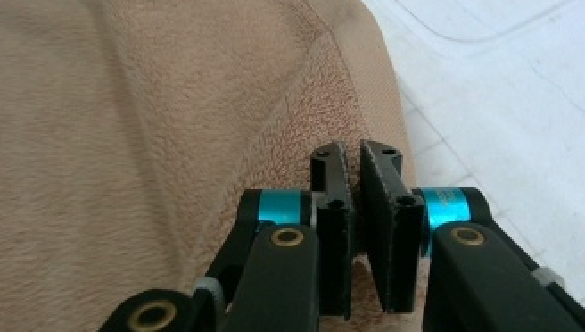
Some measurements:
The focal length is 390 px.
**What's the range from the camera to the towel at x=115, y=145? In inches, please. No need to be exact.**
8 in or so.

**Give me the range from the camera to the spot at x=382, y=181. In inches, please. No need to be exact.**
The camera is 3 in from the spot at x=382, y=181.

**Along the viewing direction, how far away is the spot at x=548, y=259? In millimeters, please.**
I'd say 139 mm.

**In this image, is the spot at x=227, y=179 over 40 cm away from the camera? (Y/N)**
N

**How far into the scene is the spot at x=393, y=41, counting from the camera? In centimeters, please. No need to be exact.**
20 cm, roughly.

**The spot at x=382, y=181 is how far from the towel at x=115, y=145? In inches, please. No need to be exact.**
6 in

